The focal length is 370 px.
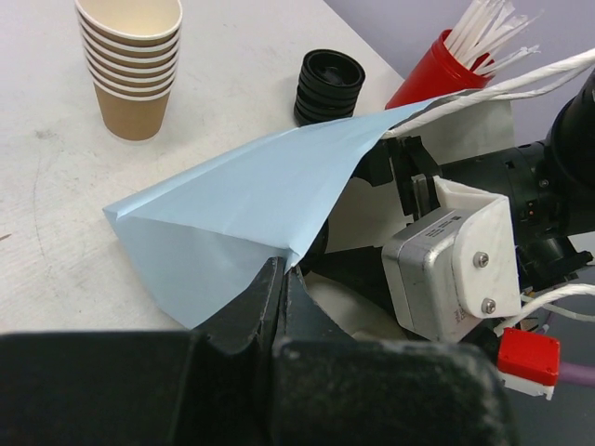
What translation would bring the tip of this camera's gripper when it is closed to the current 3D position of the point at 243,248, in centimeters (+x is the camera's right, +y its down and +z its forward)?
(-1.9, -0.7, 2.0)

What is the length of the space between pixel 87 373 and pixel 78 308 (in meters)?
0.37

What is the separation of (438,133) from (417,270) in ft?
0.45

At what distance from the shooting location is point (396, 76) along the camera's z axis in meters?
0.73

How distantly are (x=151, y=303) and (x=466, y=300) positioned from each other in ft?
1.05

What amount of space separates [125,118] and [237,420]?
408 millimetres

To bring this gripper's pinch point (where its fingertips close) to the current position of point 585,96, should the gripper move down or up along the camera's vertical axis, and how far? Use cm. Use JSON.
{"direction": "up", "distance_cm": 6.9}

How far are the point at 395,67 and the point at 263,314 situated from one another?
32.88 inches

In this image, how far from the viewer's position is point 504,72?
0.67 m

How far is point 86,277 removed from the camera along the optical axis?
0.36 meters

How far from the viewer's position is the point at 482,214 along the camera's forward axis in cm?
13.4

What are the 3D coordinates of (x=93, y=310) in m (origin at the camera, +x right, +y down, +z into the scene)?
(-0.193, 0.080, 0.346)

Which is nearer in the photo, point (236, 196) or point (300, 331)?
point (300, 331)

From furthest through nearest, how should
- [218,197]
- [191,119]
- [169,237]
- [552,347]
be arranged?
[191,119]
[169,237]
[218,197]
[552,347]

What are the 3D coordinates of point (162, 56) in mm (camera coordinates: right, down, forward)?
(-123, -158, 335)

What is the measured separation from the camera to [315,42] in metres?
0.69

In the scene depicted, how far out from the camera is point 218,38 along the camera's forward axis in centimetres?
59.1

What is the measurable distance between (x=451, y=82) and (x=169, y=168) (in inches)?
16.76

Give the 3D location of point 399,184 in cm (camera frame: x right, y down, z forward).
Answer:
(6.2, -2.6, 21.8)

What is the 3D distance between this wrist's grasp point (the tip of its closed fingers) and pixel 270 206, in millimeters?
34

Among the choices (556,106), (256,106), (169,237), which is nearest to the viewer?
(169,237)

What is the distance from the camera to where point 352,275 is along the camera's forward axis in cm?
26.1

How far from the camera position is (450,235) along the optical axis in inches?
5.27

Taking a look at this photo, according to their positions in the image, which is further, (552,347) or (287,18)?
(287,18)

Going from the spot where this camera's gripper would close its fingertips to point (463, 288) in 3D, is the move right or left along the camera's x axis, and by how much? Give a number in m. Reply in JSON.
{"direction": "right", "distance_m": 0.064}

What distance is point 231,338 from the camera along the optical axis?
73 mm
